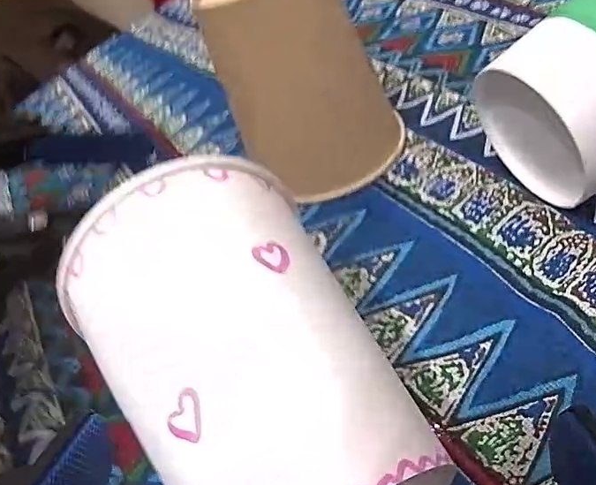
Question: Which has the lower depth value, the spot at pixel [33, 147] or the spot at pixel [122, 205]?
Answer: spot at pixel [122, 205]

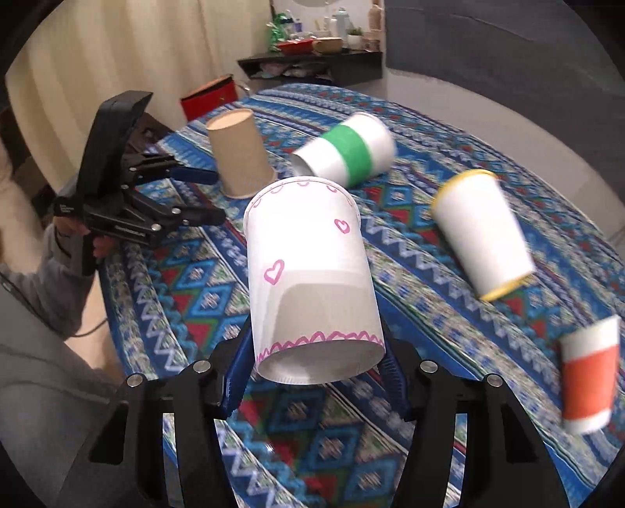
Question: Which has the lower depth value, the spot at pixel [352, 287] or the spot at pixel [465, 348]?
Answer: spot at pixel [352, 287]

